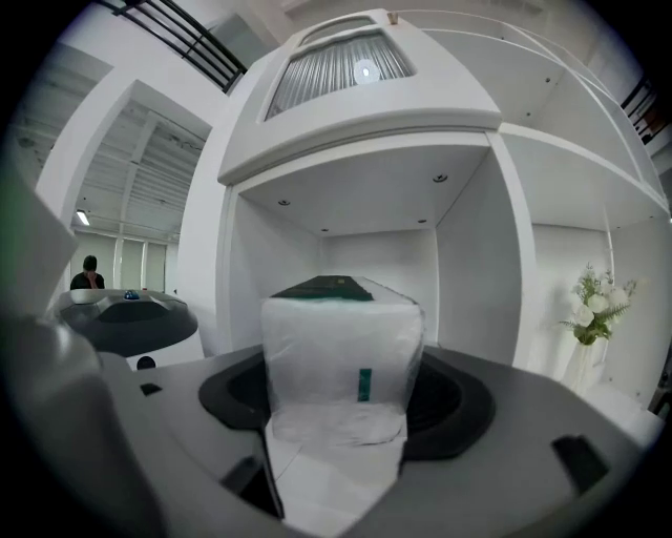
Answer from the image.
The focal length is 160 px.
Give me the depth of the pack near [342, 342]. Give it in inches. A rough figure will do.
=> ~2 inches
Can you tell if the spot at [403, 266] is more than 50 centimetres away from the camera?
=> No
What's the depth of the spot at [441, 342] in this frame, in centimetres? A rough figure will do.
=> ~25 centimetres
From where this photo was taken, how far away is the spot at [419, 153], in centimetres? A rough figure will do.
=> ~10 centimetres
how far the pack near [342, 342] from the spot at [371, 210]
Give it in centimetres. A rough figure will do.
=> ~20 centimetres
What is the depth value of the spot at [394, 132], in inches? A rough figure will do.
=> ~4 inches
